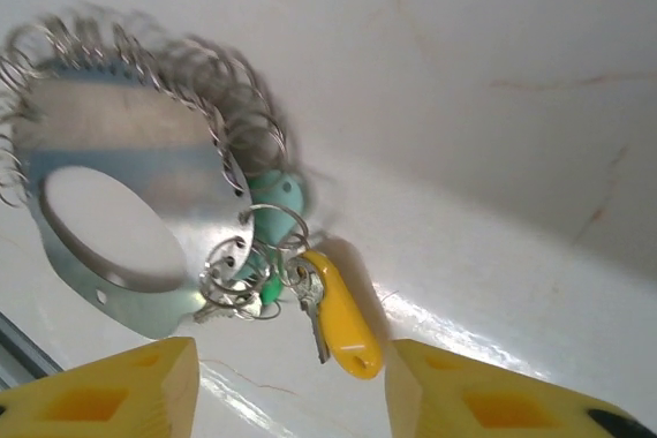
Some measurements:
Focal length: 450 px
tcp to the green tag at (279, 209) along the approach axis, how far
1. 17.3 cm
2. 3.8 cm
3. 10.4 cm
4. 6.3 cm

4

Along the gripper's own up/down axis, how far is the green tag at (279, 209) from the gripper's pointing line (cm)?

0.2 cm up

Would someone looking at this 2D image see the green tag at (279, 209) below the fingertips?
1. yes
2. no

2

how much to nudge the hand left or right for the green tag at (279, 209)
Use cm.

0.4 cm left

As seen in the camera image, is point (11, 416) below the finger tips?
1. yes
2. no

1

